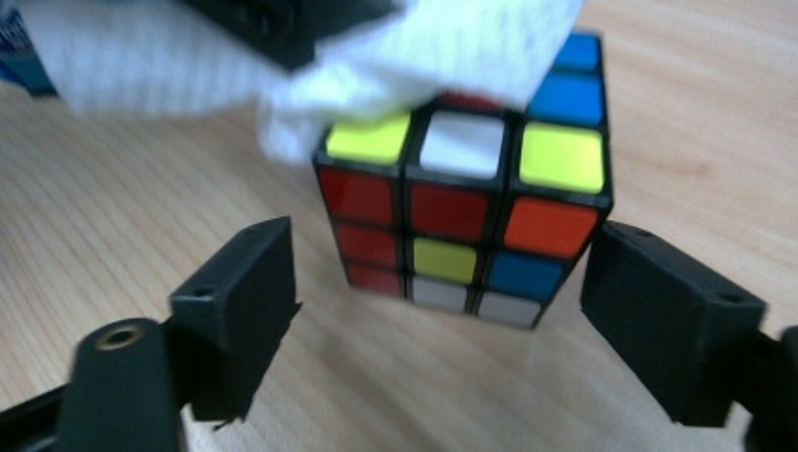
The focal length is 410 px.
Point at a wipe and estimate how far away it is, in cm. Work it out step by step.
Pixel: (136, 59)
Endpoints: (53, 81), (539, 81)
Size in pixels = 539 - 53 = 486 px
Real size: about 8.3 cm
Depth = focal length * real size / size in pixels = 410 * 8.3 / 486 = 7.0 cm
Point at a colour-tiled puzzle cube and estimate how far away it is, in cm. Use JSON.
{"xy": [467, 183], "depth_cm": 6.7}
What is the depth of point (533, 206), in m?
0.067
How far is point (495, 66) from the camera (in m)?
0.062
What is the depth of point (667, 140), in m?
0.155
